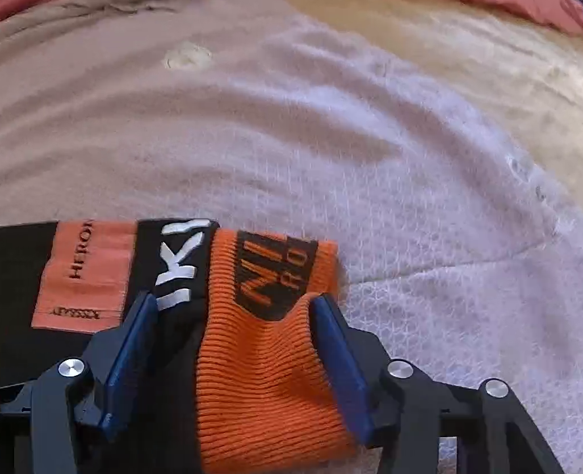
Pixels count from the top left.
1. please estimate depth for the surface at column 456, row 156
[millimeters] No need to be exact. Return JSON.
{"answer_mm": 149}
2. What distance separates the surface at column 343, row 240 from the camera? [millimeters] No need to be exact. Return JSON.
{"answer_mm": 138}
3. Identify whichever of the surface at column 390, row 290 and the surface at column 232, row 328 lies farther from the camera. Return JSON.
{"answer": "surface at column 390, row 290"}
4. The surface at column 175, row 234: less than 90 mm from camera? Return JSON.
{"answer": false}
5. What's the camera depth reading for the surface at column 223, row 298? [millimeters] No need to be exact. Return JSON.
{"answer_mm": 109}
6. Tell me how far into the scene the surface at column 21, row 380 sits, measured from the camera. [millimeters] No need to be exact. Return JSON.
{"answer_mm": 92}
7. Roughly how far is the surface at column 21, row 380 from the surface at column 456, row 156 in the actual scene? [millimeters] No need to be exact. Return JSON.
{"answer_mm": 207}
